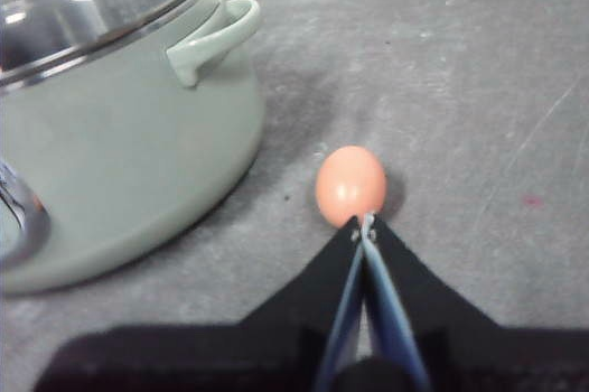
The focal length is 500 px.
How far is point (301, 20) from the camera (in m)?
0.629
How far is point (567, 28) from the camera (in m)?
0.469
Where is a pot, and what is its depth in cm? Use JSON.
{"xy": [110, 155], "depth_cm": 26.3}
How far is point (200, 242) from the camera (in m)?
0.326
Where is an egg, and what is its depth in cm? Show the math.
Location: (352, 185)
Edge pixels: (316, 196), (383, 170)
Size in the image = √((383 - 316)² + (196 - 170)²) = 72 px
Physical size ≈ 4.3 cm
Distance = focal length × physical size / size in the image = 500 × 4.3 / 72 = 29.9 cm
